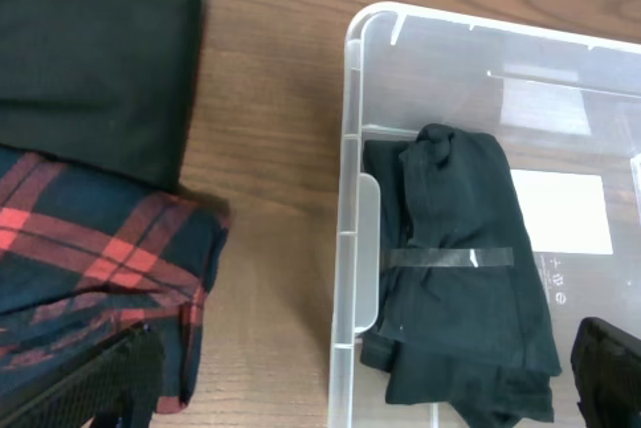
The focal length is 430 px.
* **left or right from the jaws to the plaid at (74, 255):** left
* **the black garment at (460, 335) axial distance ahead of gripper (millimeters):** 146
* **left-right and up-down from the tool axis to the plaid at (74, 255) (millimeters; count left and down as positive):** (170, 75)
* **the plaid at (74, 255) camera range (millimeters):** 255
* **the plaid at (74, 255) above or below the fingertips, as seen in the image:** above
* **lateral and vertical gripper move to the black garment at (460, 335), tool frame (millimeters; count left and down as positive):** (-68, 143)
